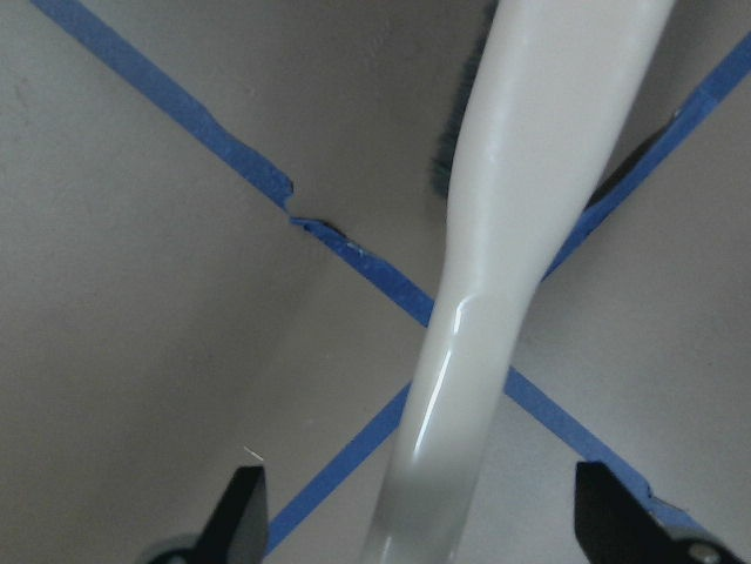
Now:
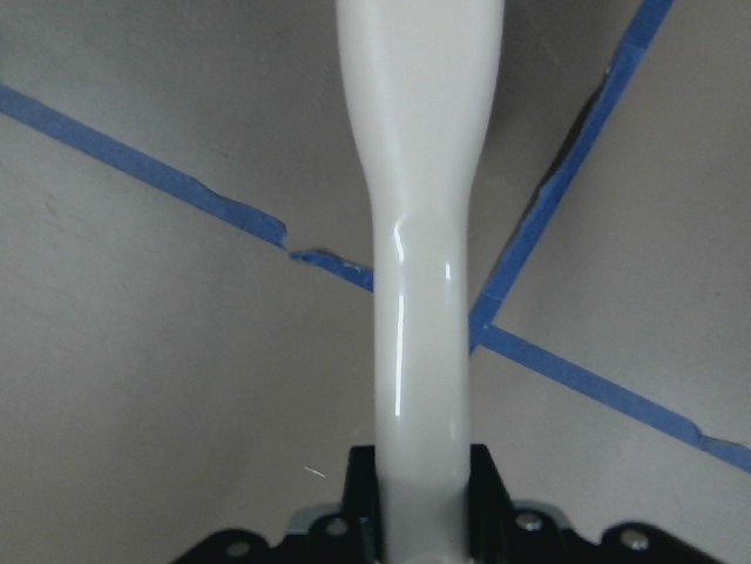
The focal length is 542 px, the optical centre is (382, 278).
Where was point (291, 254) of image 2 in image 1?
[292, 218]
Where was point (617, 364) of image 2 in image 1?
[594, 411]
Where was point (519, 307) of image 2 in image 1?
hidden
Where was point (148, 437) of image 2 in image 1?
[75, 380]
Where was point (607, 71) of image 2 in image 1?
[675, 113]
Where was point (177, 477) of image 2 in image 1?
[99, 430]
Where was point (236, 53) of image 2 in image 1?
out of view
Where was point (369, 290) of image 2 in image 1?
[366, 278]
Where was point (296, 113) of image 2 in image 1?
[339, 64]
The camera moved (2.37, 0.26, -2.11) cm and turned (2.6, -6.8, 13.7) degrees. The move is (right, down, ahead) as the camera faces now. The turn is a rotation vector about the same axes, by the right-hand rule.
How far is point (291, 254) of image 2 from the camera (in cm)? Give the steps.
In image 1: (292, 218)
Lens distortion: small
Without the rotation = (292, 218) rotated by (-2.6, 6.8, -13.7) degrees = (348, 258)
Disparity in x = 348 - 291 = 57 px
Pixels from centre = 348 - 382 = -34 px
Depth = (focal length * move right - pixels from centre * move ahead) / disparity = (542 * 2.37 - (-34) * (-2.11)) / 57 = (1284.54 - 71.74) / 57 = 1212.8 / 57 = 21.3 cm
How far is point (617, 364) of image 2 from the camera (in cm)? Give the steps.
In image 1: (594, 411)
Lens distortion: small
Without the rotation = (594, 411) rotated by (-2.6, 6.8, -13.7) degrees = (705, 380)
Disparity in x = 705 - 617 = 88 px
Pixels from centre = 705 - 382 = 323 px
Depth = (focal length * move right - pixels from centre * move ahead) / disparity = (542 * 2.37 - 323 * (-2.11)) / 88 = (1284.54 - (-681.53)) / 88 = 1966.07 / 88 = 22.3 cm
